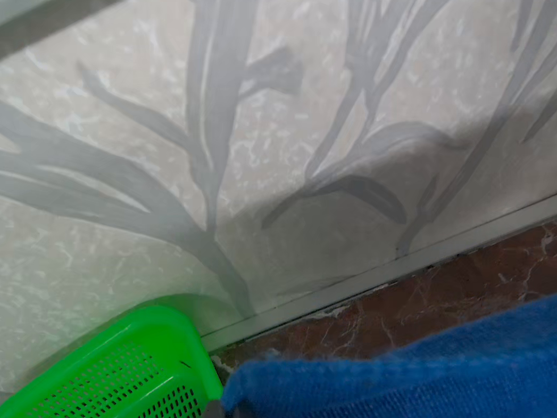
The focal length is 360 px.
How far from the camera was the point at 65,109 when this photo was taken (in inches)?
8.90

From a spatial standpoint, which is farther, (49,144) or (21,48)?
(49,144)

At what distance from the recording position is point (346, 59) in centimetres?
27.7

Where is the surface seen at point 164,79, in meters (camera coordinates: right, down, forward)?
(-0.079, -0.082, 0.238)

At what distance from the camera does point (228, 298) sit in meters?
0.427

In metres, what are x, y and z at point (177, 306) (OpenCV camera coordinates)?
(-0.121, 0.107, 0.408)

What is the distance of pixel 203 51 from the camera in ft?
0.772

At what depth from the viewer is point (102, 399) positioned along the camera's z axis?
1.251 ft

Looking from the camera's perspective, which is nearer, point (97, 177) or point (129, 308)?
point (97, 177)

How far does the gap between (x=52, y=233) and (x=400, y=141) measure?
12.62 inches

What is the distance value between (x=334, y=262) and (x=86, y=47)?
33.6cm

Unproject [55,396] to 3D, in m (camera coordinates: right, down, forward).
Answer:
(-0.238, 0.186, 0.348)

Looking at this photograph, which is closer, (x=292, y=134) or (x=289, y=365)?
(x=289, y=365)

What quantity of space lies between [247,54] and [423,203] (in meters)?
0.267

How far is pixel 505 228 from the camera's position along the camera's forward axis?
17.82 inches

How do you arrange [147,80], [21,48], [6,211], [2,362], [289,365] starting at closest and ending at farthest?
[289,365], [21,48], [147,80], [6,211], [2,362]

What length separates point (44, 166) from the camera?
0.806 feet

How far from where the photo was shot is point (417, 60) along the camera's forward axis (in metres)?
0.298

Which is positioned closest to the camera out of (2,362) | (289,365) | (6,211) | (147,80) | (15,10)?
(289,365)

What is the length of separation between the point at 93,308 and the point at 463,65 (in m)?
0.409

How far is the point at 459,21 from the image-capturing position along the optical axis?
0.945 feet

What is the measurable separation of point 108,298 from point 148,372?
0.099 m

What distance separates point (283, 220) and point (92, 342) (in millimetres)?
233
